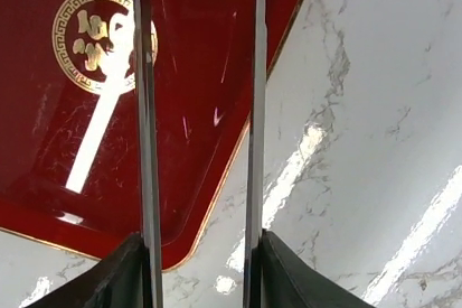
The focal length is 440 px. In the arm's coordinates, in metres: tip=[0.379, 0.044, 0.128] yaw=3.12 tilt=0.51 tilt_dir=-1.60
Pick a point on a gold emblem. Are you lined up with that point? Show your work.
Gold emblem: at (93, 48)
Where the gripper would land: (202, 149)
Error right in the picture ≈ -0.057 m
Error up in the picture ≈ 0.057 m
Picture right, in the arm's axes = (cos(yaw), sin(yaw)) = (cos(3.12), sin(3.12)) = (-1.000, 0.022)
Picture up, in the arm's axes = (-sin(yaw), cos(yaw)) = (-0.022, -1.000)
Move = error right * picture right + error up * picture up = -0.057 * (-1.000, 0.022) + 0.057 * (-0.022, -1.000) = (0.056, -0.058) m
Target = tip + move = (0.379, 0.044) + (0.056, -0.058) = (0.435, -0.014) m
Distance to move = sqrt(0.056^2 + (-0.058)^2) = 0.081 m
Lined up (within 0.02 m)? 0.081 >= 0.02, so no
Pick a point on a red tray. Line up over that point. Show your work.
Red tray: at (24, 56)
Where the gripper would land: (202, 149)
Error right in the picture ≈ -0.095 m
Error up in the picture ≈ 0.053 m
Picture right, in the arm's axes = (cos(yaw), sin(yaw)) = (cos(3.12), sin(3.12)) = (-1.000, 0.022)
Picture up, in the arm's axes = (-sin(yaw), cos(yaw)) = (-0.022, -1.000)
Move = error right * picture right + error up * picture up = -0.095 * (-1.000, 0.022) + 0.053 * (-0.022, -1.000) = (0.094, -0.055) m
Target = tip + move = (0.379, 0.044) + (0.094, -0.055) = (0.473, -0.011) m
Distance to move = sqrt(0.094^2 + (-0.055)^2) = 0.109 m
Lined up before moving (within 0.02 m)? 0.109 >= 0.02, so no
